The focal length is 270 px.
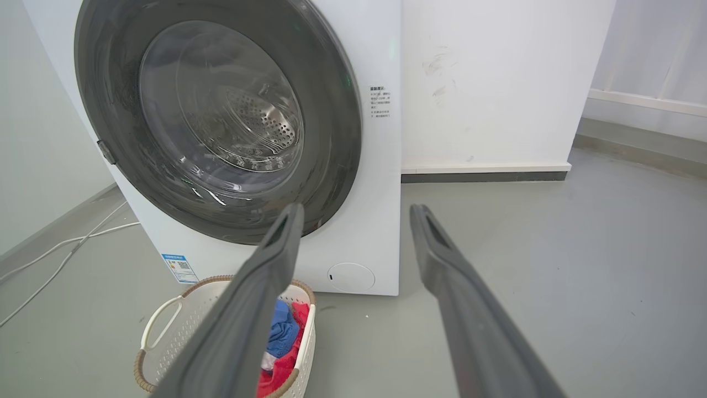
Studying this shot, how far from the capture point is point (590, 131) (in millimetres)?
1325

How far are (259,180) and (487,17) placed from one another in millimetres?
844

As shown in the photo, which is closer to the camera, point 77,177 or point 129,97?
point 129,97

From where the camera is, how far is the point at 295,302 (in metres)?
0.59

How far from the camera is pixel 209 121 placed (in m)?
0.52

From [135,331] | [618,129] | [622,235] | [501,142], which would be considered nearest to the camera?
[135,331]

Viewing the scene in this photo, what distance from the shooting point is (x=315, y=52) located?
34.7cm

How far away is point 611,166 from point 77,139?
226.0cm

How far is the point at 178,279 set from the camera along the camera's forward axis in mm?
752

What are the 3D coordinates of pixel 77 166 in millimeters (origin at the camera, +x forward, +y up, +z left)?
(1103, 125, 1147)

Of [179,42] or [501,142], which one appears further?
[501,142]

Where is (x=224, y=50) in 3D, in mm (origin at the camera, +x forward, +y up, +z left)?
(419, 227, 196)

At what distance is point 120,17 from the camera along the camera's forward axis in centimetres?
38.3

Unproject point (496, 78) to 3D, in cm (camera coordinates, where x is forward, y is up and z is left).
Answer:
(90.9, 39.9, -49.3)

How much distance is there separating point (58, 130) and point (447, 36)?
148.5 centimetres

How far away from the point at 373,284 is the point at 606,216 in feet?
2.75

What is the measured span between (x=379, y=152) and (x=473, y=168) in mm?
767

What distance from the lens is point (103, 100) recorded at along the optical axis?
0.45 meters

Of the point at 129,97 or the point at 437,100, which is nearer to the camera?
the point at 129,97

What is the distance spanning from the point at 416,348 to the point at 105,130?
74.4 cm

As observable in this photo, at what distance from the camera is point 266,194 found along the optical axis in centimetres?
52.9

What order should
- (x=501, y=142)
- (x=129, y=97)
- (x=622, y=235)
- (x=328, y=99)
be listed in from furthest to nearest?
(x=501, y=142) → (x=622, y=235) → (x=129, y=97) → (x=328, y=99)

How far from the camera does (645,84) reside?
1.23m
